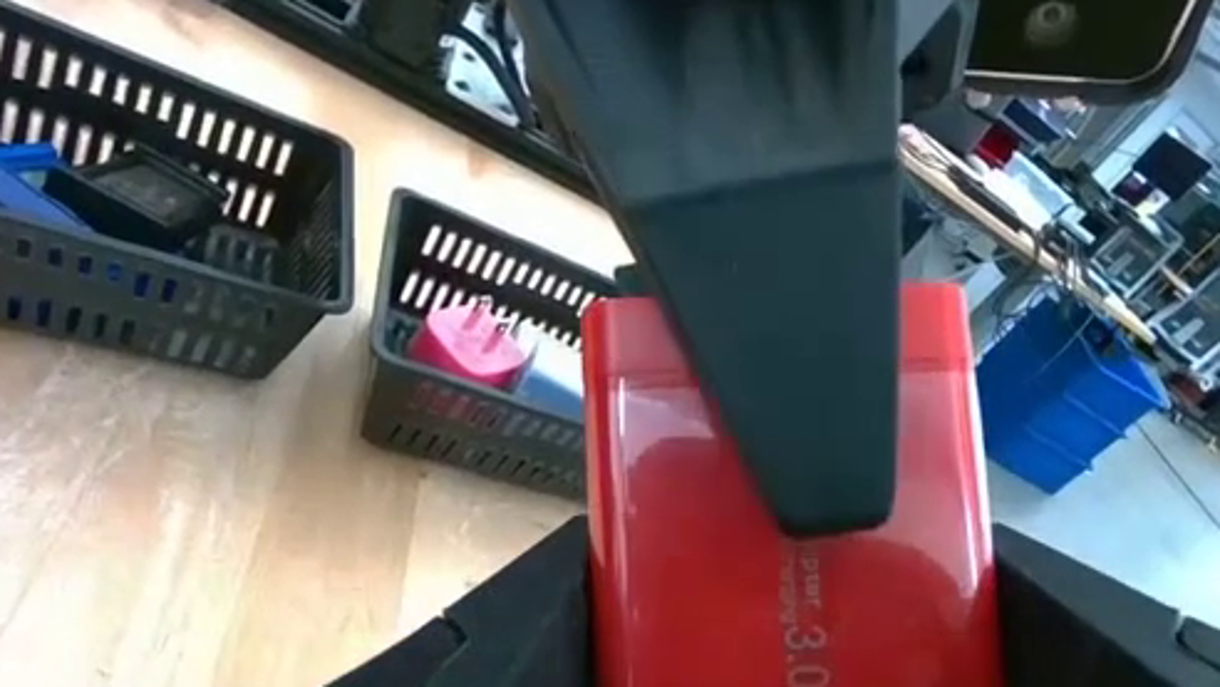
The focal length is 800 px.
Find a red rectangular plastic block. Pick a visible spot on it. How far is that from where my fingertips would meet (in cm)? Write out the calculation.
Where the fingertips would meet: at (782, 547), depth ≈ 10.9 cm
Red rectangular plastic block: at (802, 658), depth ≈ 8.4 cm
Forward = object depth − fingertip depth = 8.4 − 10.9 = -2.5 cm
Right of the fingertips ≈ 0.0 cm
Down from the fingertips ≈ 0.7 cm
Total distance = √(forward² + right² + down²) = √((-2.5)² + 0.0² + 0.7²) = 2.6 cm
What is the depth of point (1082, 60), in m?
0.149
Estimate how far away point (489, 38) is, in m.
0.501
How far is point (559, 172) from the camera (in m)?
0.532
